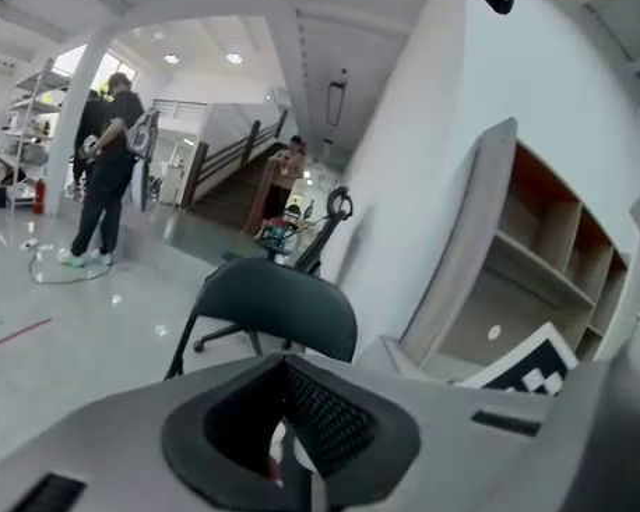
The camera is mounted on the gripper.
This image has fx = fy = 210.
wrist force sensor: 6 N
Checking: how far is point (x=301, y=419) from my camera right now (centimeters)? 9 cm
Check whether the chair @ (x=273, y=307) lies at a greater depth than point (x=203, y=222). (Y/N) N
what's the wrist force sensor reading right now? 6 N
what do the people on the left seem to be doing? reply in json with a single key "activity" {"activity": "standing together near some shelves, one wearing a backpack"}
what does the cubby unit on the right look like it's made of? wood or wood-look board
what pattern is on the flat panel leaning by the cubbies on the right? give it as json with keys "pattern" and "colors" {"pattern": "blocky squares, like a fiducial marker", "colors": ["black", "white"]}
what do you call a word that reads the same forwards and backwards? it's called a palindrome, like "level".
